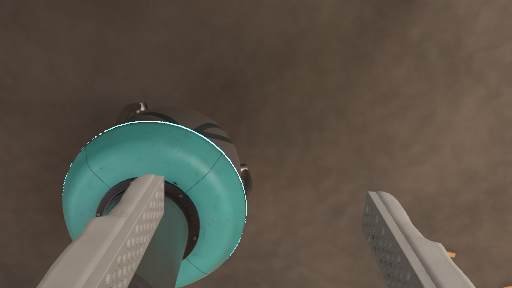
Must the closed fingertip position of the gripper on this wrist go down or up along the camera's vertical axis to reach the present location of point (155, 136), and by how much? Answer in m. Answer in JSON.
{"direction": "up", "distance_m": 0.037}

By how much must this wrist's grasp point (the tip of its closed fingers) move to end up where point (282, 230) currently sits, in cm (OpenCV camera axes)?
(7.6, 23.5, 106.4)

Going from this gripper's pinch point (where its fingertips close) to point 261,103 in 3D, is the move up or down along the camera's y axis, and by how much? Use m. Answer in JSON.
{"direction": "up", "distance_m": 0.133}

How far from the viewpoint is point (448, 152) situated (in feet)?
3.81

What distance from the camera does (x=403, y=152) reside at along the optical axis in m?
1.16

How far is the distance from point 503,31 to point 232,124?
2.442 ft

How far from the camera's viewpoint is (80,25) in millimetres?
1040

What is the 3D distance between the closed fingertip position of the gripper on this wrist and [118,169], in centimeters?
62.4

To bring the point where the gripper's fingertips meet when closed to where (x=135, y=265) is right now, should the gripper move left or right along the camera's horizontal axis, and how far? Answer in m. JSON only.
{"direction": "left", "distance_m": 0.041}

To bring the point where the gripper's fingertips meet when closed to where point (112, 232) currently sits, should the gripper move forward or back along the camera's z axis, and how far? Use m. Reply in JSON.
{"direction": "back", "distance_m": 0.048}

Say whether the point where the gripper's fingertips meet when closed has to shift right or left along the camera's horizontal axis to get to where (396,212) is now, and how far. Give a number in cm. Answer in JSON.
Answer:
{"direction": "right", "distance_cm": 4.7}

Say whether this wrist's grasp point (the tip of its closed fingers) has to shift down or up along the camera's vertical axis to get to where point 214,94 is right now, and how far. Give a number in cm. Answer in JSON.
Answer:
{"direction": "up", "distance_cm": 15.6}

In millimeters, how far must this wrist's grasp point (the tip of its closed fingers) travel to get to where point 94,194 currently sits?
661

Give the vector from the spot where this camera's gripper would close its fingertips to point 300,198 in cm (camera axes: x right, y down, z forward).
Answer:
(12.6, 13.5, 103.2)

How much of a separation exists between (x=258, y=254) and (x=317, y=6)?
2.405 feet

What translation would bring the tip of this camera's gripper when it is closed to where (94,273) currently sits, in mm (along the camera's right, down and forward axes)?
(-43, 9, -65)

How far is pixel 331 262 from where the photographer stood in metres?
1.27

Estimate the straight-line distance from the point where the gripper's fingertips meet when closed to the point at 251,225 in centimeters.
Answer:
108.0

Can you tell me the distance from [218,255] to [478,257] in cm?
90.4

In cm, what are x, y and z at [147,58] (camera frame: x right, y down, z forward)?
(-28.2, -22.2, 106.8)
